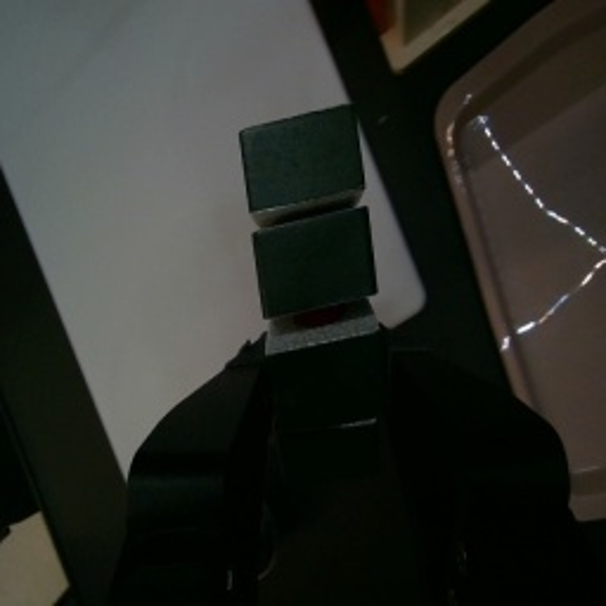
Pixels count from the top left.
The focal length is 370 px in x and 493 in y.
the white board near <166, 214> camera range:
28 centimeters
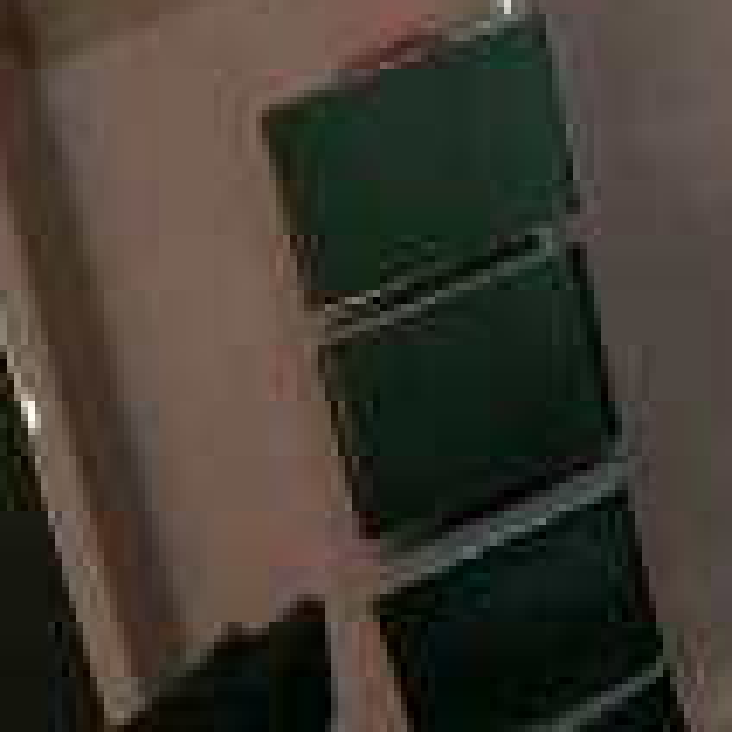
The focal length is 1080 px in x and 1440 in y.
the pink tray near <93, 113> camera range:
18 centimeters
